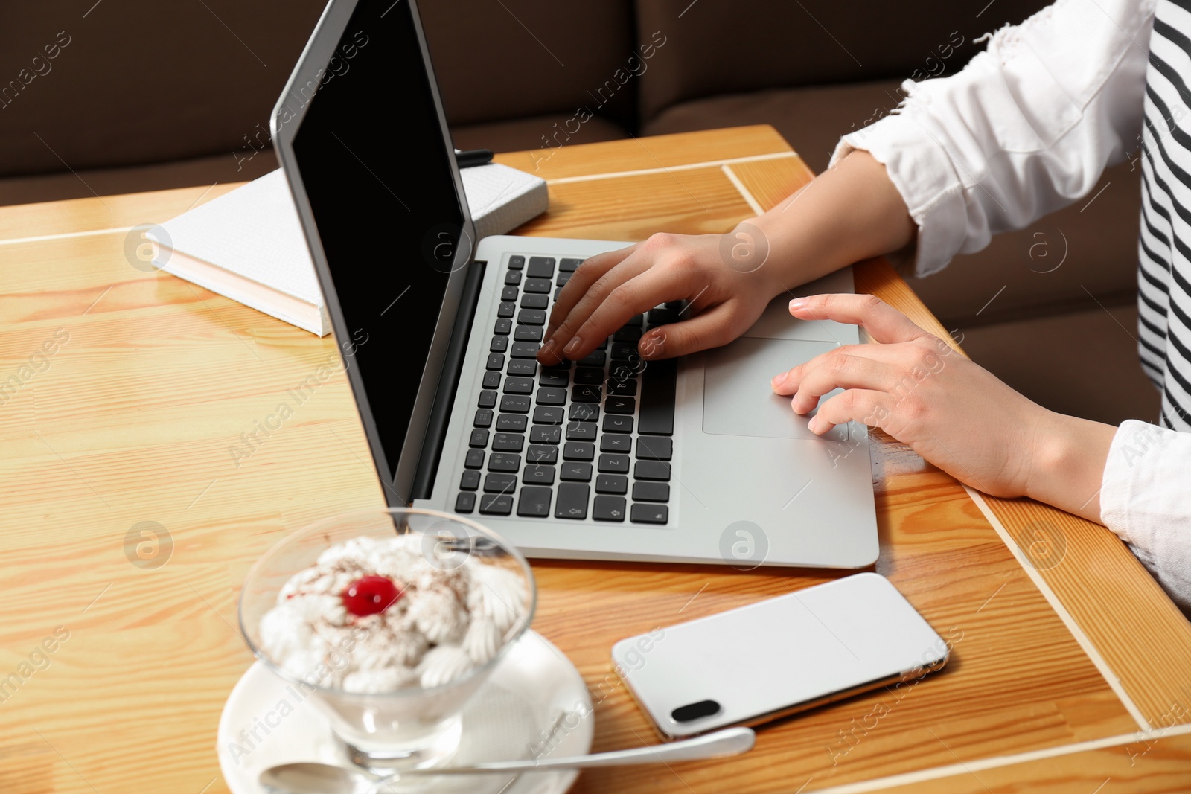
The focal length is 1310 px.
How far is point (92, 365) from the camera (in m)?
0.717
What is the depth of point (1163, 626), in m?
0.566
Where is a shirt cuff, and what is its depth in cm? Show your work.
Location: (917, 184)
Opposite edges: (881, 119), (953, 255)
Apparent span = √((953 − 881)² + (255 − 119)²) = 154 px
True span ≈ 9.3 cm
Depth = focal length × true span ÷ apparent span = 1310 × 9.3 ÷ 154 = 79.1 cm
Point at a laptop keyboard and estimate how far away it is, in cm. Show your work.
Location: (567, 417)
Opposite edges: (529, 257), (593, 519)
Apparent span = √((593 − 529)² + (519 − 257)²) = 270 px
True span ≈ 13.3 cm
Depth = focal length × true span ÷ apparent span = 1310 × 13.3 ÷ 270 = 64.5 cm
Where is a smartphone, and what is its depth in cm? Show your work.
Location: (777, 656)
Opposite edges: (629, 687), (929, 625)
Apparent span = √((929 − 629)² + (687 − 625)²) = 306 px
True span ≈ 12.8 cm
Depth = focal length × true span ÷ apparent span = 1310 × 12.8 ÷ 306 = 54.8 cm
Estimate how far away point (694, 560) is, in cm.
58.9
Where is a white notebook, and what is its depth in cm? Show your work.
Location: (278, 249)
Opposite edges: (156, 263), (545, 196)
Apparent span = √((545 − 156)² + (263 − 196)²) = 395 px
True span ≈ 23.5 cm
Depth = focal length × true span ÷ apparent span = 1310 × 23.5 ÷ 395 = 77.9 cm
